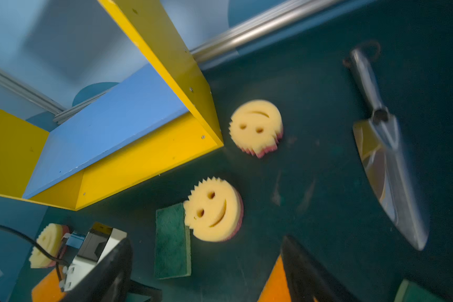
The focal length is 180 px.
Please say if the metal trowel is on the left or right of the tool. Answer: right
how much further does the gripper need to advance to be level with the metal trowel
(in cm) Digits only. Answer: 15.2
